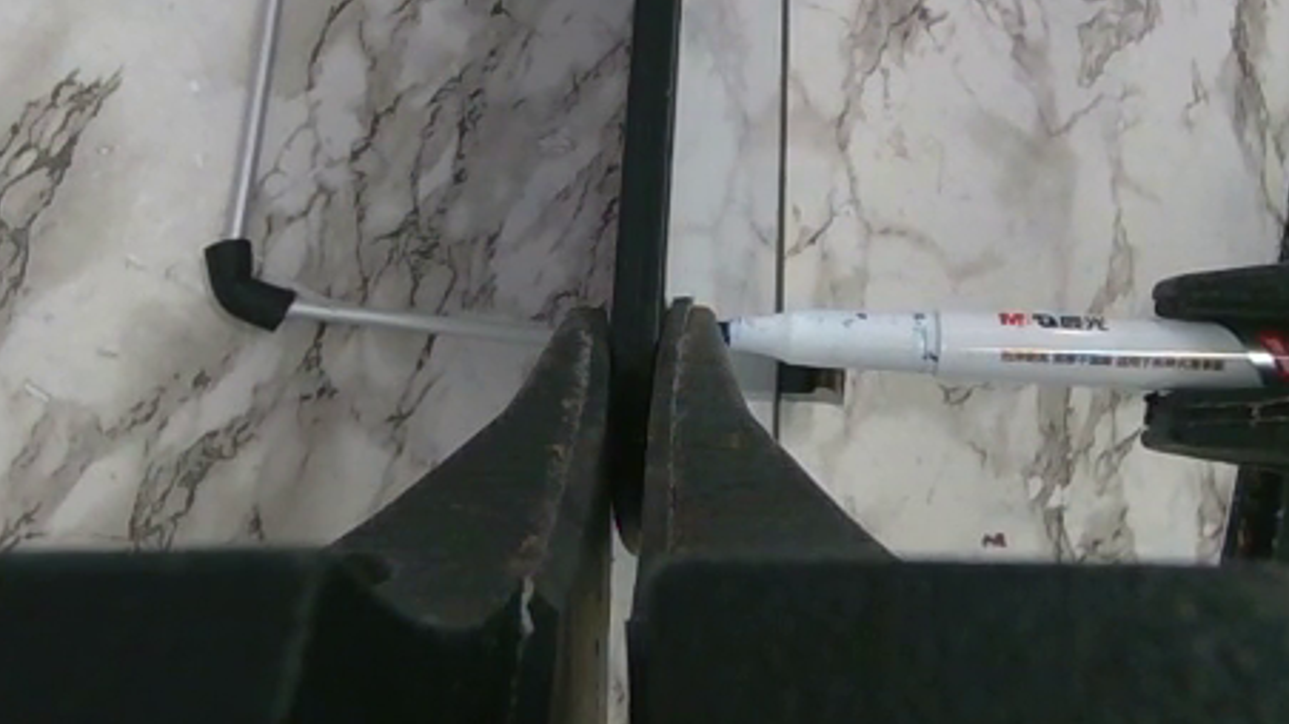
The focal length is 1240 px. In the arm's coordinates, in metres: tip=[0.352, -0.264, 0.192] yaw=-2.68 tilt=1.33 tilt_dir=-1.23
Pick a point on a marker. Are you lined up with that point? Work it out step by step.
Marker: at (1030, 349)
Where the gripper would land if lowered straight down: (333, 540)
Error right in the picture ≈ 0.057 m
Error up in the picture ≈ 0.004 m
Picture right, in the arm's axes = (cos(yaw), sin(yaw)) = (cos(-2.68), sin(-2.68)) = (-0.895, -0.445)
Picture up, in the arm's axes = (-sin(yaw), cos(yaw)) = (0.445, -0.895)
Move = error right × picture right + error up × picture up = 0.057 × (-0.895, -0.445) + 0.004 × (0.445, -0.895) = (-0.049, -0.029) m
New position = tip + move = (0.352, -0.264) + (-0.049, -0.029) = (0.303, -0.293) m
Length of the move = √((-0.049)² + (-0.029)²) = 0.057 m
Lined up (within 0.02 m)? 0.057 ≥ 0.02, so no
